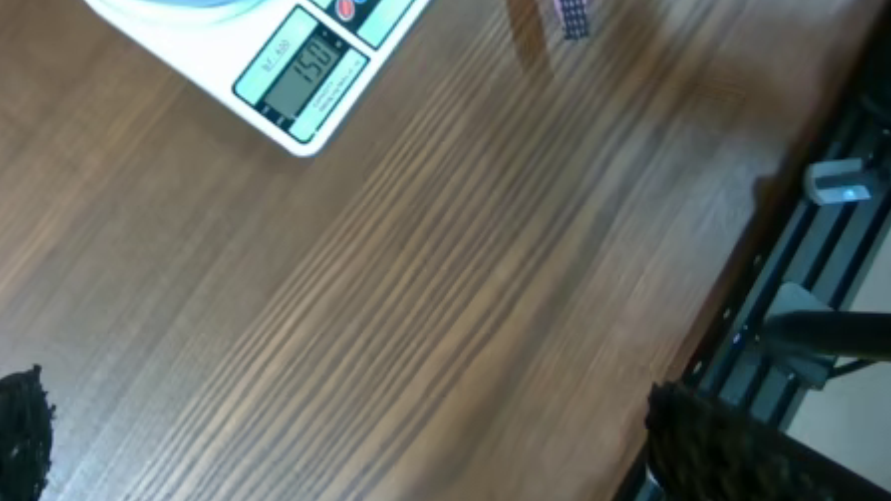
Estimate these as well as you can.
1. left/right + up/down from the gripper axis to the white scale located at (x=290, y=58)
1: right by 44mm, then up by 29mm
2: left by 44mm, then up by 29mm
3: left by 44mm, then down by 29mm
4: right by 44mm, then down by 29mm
3
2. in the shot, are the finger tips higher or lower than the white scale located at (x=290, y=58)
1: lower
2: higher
1
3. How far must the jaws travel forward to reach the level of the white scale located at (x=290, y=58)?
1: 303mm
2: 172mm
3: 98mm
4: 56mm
1
